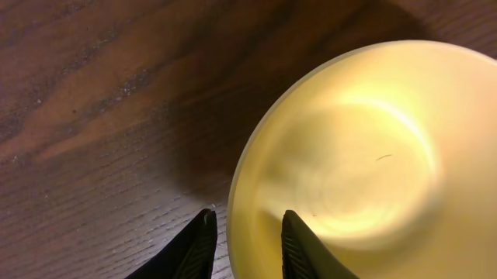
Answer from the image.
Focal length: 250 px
Q1. According to the camera on the gripper, do we move up or down to point at the yellow bowl at <365, 155>?
A1. up

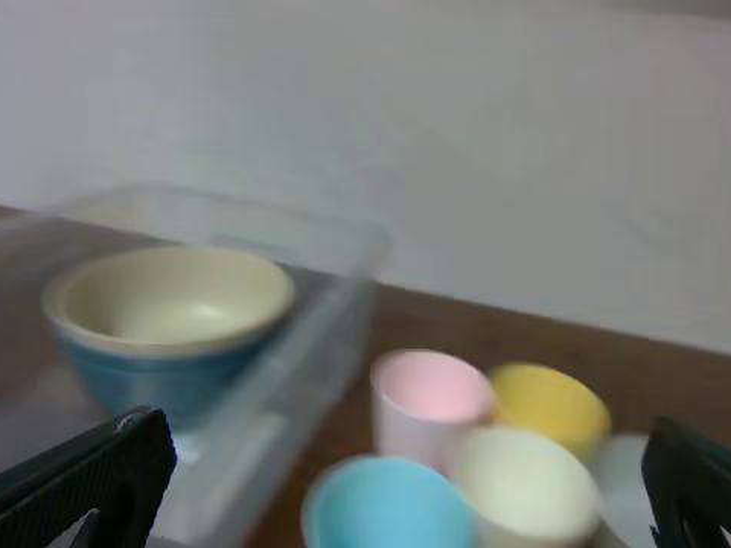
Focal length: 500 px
Q2. According to the camera on the gripper, do we move up or down to point at the blue cup?
A2. down

